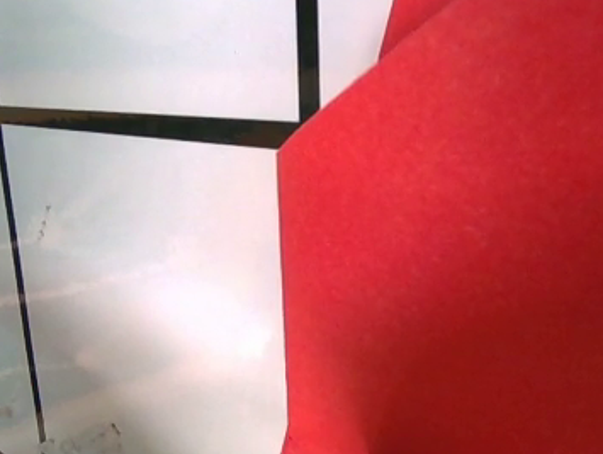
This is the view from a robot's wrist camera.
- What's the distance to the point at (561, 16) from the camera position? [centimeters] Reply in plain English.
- From where the picture was taken, the point at (561, 16) is about 6.1cm away.
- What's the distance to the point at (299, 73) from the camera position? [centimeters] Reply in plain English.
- From where the picture was taken, the point at (299, 73) is about 9.2cm away.
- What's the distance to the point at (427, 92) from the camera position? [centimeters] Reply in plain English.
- From where the picture was taken, the point at (427, 92) is about 7.4cm away.
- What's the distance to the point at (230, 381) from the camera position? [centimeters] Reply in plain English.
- From where the picture was taken, the point at (230, 381) is about 11.6cm away.
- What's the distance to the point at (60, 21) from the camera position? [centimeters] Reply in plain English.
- From where the picture was taken, the point at (60, 21) is about 13.3cm away.
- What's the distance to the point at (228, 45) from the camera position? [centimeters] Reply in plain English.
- From where the picture was taken, the point at (228, 45) is about 10.1cm away.
